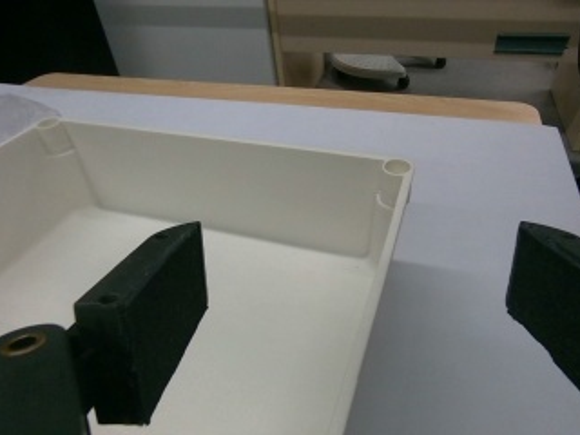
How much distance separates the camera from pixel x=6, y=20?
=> 120.8 centimetres.
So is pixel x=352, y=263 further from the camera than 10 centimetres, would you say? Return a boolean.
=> True
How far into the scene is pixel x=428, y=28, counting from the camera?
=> 129.6 centimetres.
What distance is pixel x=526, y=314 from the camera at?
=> 8.7 centimetres.
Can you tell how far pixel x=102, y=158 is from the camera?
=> 32.8 centimetres.
